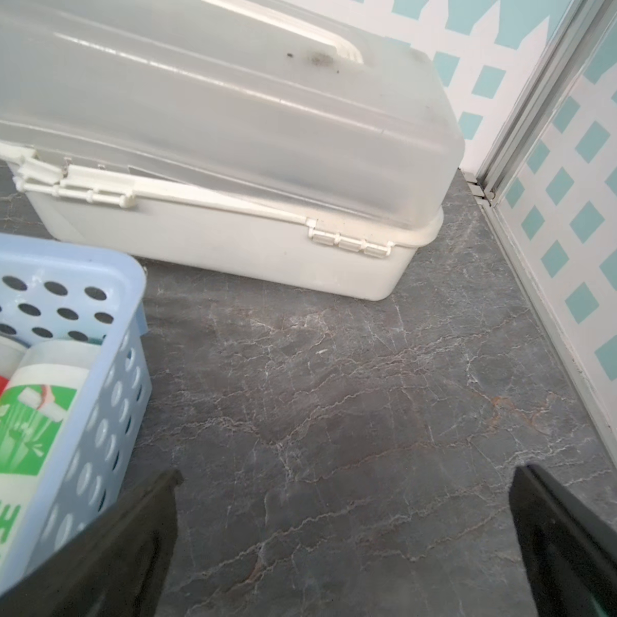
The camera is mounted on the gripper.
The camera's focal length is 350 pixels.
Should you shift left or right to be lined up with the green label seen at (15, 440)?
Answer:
left
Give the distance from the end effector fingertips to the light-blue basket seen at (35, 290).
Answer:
149 mm
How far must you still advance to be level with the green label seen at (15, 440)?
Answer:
27 mm
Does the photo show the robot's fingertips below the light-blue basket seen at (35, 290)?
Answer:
yes
